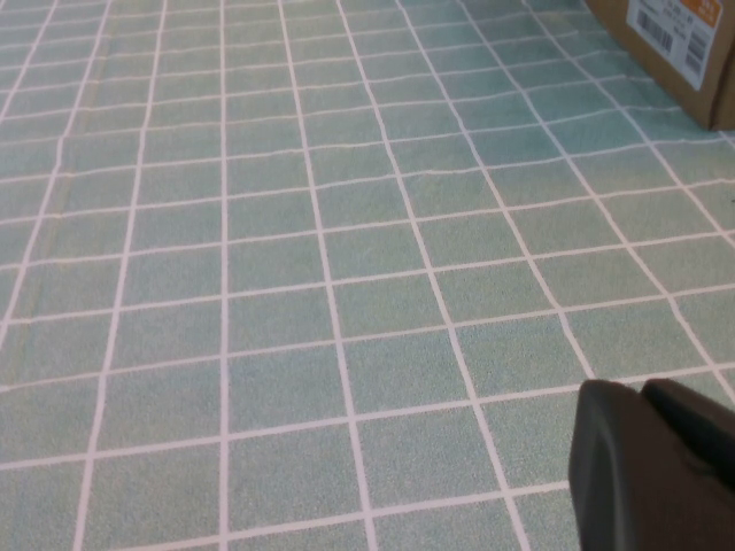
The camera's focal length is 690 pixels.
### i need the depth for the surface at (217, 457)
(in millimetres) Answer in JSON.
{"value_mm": 251}

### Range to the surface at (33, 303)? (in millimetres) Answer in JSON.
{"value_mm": 316}

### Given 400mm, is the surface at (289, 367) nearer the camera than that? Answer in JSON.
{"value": true}

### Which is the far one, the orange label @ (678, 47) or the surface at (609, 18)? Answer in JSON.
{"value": "surface at (609, 18)"}

